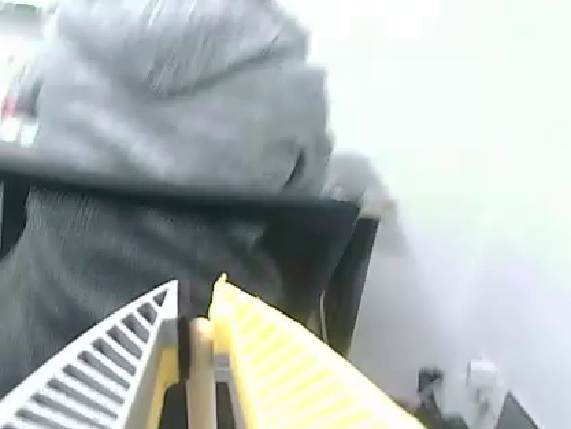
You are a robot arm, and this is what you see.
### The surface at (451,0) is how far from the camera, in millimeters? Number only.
1824

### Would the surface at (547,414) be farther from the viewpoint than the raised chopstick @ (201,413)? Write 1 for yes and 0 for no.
1

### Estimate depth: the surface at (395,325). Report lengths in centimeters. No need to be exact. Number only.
193

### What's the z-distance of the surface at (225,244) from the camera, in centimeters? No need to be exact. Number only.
67

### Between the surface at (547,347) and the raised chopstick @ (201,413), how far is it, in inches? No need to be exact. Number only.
56

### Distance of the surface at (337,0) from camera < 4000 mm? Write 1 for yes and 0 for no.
1

